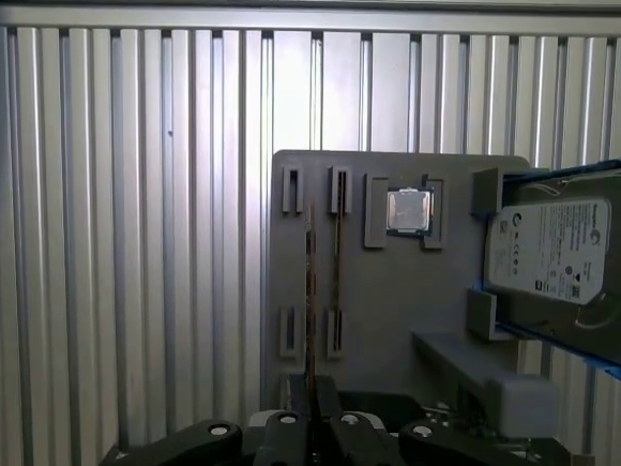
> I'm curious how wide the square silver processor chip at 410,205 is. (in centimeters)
roughly 3.2 centimeters
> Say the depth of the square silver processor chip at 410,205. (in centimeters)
roughly 32.4 centimeters
